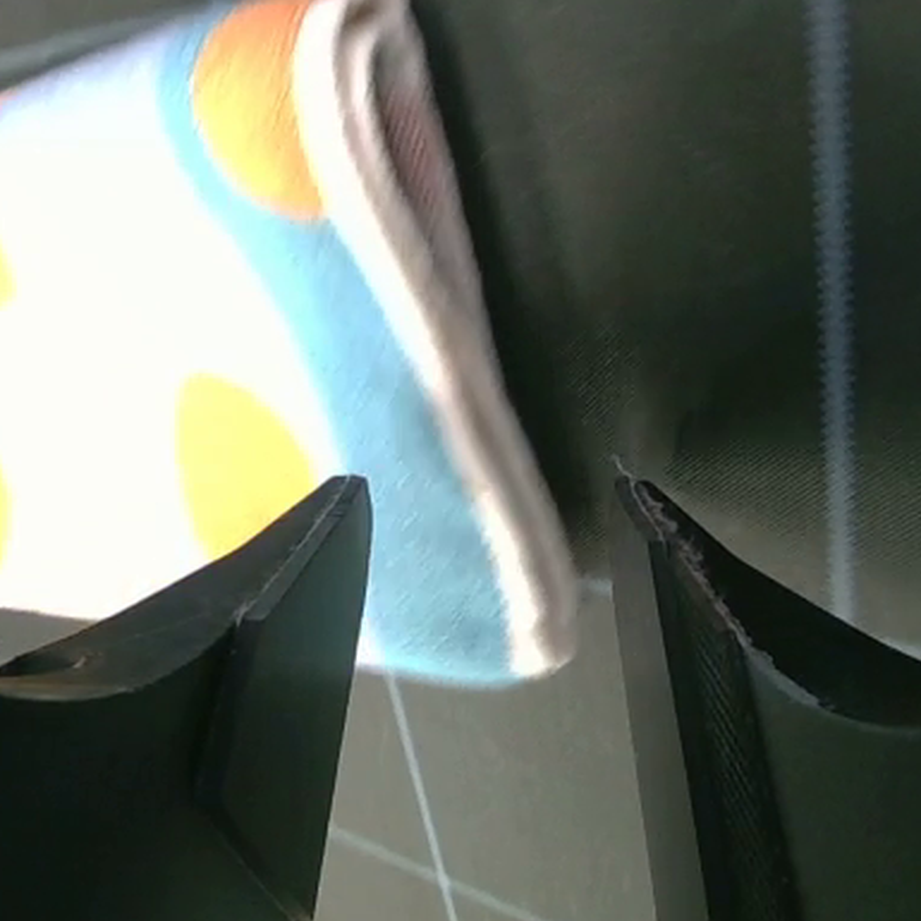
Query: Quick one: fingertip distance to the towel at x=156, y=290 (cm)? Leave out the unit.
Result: 7.7
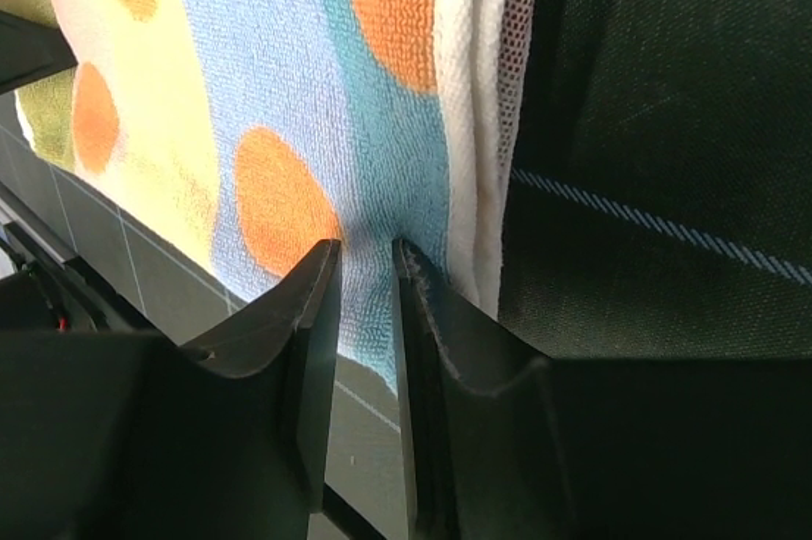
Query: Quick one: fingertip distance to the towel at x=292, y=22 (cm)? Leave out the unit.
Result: 6.1
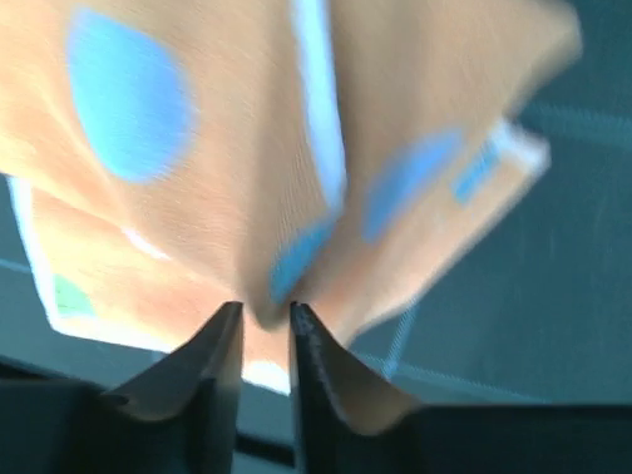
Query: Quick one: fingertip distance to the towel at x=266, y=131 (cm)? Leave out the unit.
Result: 5.5
